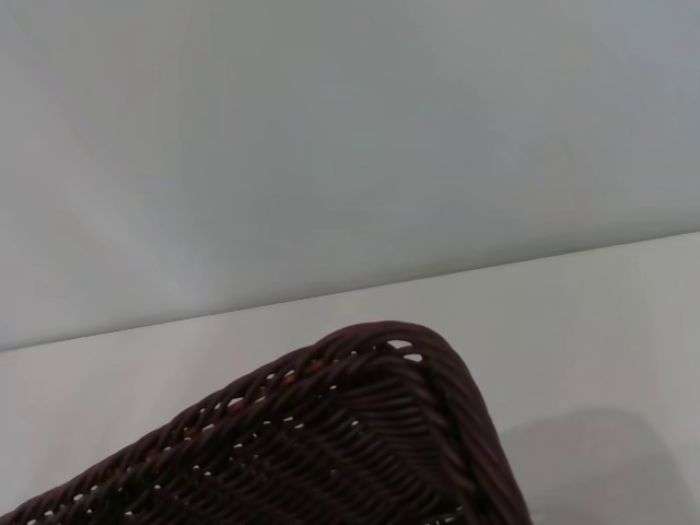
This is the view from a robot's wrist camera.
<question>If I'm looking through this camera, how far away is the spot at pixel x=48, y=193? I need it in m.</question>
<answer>0.471 m</answer>
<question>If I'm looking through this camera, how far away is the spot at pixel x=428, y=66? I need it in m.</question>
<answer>0.375 m</answer>
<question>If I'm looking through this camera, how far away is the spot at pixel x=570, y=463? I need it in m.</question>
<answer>0.332 m</answer>
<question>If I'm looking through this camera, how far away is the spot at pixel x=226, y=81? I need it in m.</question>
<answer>0.390 m</answer>
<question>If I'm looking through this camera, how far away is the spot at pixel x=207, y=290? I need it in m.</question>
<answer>0.543 m</answer>
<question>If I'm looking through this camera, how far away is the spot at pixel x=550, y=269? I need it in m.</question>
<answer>0.444 m</answer>
